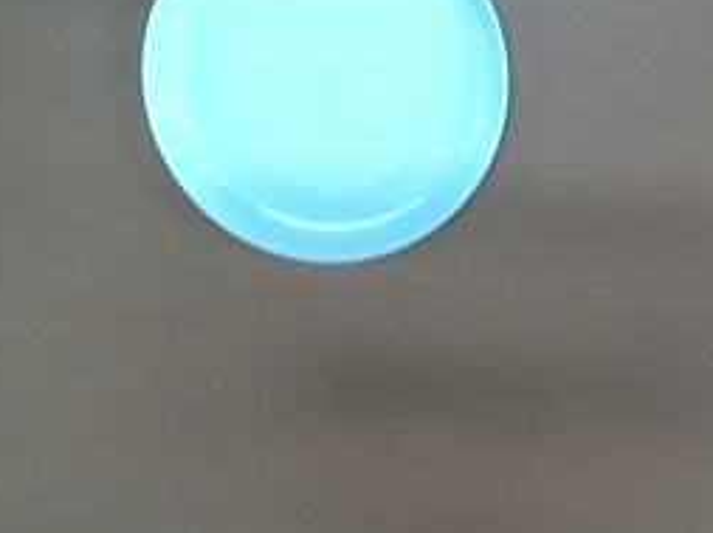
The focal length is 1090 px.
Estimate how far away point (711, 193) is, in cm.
58.8
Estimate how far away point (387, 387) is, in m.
0.617
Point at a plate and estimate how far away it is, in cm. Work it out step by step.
Location: (322, 38)
Edge pixels: (142, 74), (505, 74)
Span in the image = 505 - 142 = 363 px
Physical span ≈ 18.6 cm
Distance from the camera = focal length · physical span / span in the image = 1090 · 18.6 / 363 = 55.9 cm
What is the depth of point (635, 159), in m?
0.583
